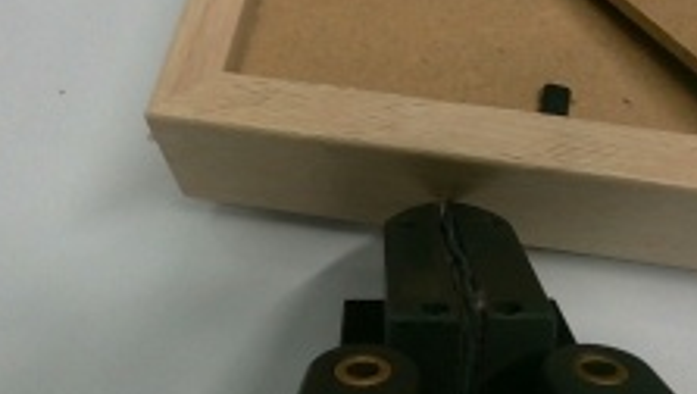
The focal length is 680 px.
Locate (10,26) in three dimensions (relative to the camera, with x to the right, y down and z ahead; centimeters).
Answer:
(-7.0, -3.5, 14.6)

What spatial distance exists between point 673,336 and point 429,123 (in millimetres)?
60

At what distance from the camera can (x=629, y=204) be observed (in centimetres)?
8.8

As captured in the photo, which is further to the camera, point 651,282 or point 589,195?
point 651,282

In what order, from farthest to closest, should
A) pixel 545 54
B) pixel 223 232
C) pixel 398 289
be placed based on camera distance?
1. pixel 223 232
2. pixel 545 54
3. pixel 398 289

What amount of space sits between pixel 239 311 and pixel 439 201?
42 mm

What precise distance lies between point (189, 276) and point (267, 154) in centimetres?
3.4

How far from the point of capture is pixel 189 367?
110mm

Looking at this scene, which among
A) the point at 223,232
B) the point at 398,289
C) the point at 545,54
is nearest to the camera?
the point at 398,289

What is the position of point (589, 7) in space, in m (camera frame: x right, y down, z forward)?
(0.037, -0.029, 0.103)

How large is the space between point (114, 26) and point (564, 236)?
3.98 inches

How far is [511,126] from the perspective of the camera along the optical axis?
8.7cm

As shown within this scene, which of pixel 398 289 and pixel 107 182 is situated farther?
pixel 107 182

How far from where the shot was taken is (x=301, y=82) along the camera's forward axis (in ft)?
0.30

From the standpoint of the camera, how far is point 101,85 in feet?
0.45

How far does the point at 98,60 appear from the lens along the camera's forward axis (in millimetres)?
141

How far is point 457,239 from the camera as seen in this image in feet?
0.28

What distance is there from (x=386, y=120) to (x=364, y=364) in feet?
0.11

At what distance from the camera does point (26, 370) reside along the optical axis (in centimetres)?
11.1

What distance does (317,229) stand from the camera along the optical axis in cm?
12.2

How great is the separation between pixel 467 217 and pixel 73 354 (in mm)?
69

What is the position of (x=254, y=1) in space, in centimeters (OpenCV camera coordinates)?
(-1.4, -2.8, 10.2)

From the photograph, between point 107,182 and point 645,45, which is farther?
point 107,182
